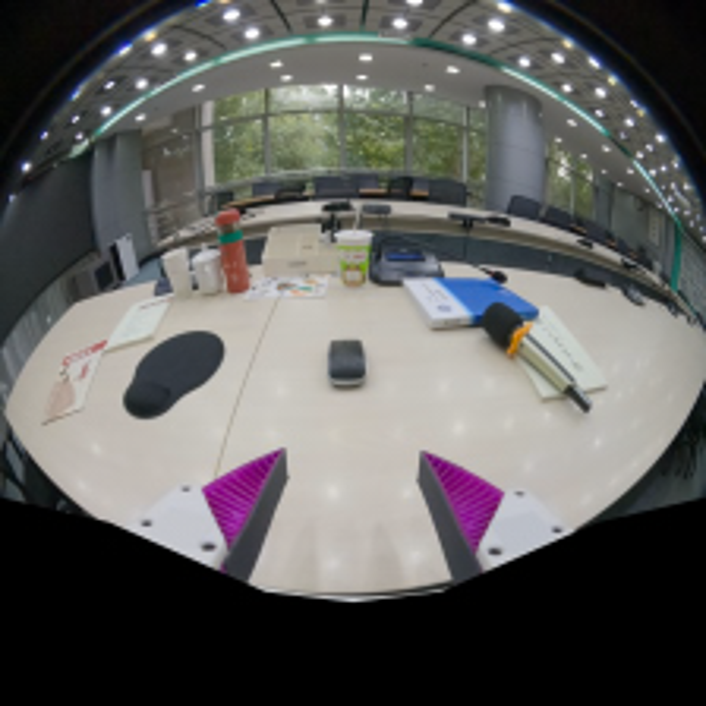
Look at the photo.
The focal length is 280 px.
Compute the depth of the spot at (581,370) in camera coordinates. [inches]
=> 15.8 in, roughly.
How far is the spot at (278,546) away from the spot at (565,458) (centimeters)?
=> My estimate is 37.8 cm.
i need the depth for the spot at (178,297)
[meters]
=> Roughly 0.667 m.
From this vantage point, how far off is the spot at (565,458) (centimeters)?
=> The camera is 27.4 cm from the spot at (565,458).
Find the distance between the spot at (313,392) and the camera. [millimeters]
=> Looks like 396 mm.
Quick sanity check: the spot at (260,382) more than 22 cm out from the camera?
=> Yes.
